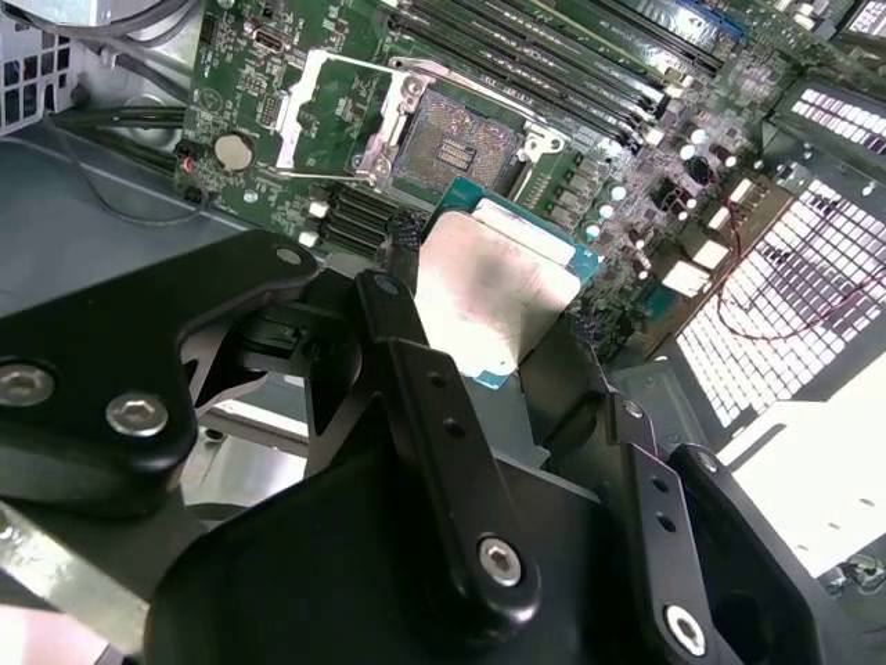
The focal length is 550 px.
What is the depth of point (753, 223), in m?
0.299
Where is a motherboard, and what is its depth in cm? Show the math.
Pixel: (611, 117)
Edge pixels: (177, 179), (752, 179)
Apparent size = 752 - 177 = 575 px
Physical size ≈ 32.5 cm
Depth = focal length * physical size / apparent size = 550 * 32.5 / 575 = 31.1 cm
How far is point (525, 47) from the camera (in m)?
0.272
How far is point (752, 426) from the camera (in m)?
0.242
